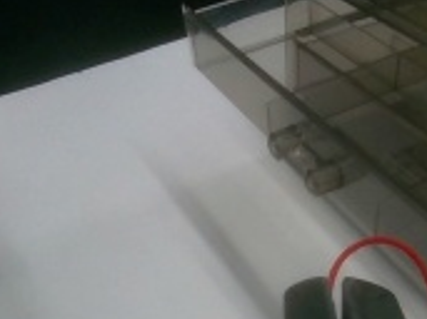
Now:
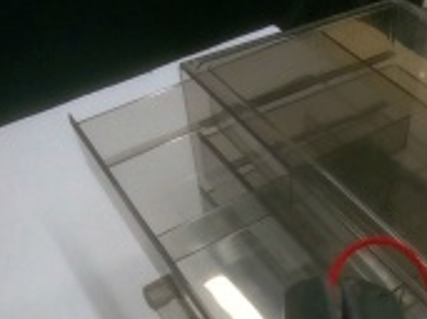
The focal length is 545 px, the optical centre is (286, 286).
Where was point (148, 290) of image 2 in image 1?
[276, 136]
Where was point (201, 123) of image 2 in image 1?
[297, 32]
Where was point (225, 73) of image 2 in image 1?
out of view
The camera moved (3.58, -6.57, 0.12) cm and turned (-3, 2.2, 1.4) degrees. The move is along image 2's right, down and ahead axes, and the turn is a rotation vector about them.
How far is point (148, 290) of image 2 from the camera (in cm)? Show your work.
In image 1: (276, 136)
Lens distortion: small
With the camera's turn undone = (276, 136) rotated by (3, -2.2, -1.4) degrees = (251, 105)
Parallax in y = 105 - 290 = -185 px
Pixels from centre = 105 - 286 = -181 px
Depth = (focal length × move down - pixels from centre × move ahead) / parallax = (545 × (-6.57) - (-181) × 0.12) / (-185) = (-3580.65 - (-21.72)) / (-185) = -3558.93 / (-185) = 19.2 cm
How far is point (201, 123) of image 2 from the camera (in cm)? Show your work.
In image 1: (297, 32)
Lens distortion: small
With the camera's turn undone = (297, 32) rotated by (3, -2.2, -1.4) degrees = (269, -4)
Parallax in y = -4 - 123 = -127 px
Pixels from centre = -4 - 286 = -290 px
Depth = (focal length × move down - pixels from centre × move ahead) / parallax = (545 × (-6.57) - (-290) × 0.12) / (-127) = (-3580.65 - (-34.8)) / (-127) = -3545.85 / (-127) = 27.9 cm
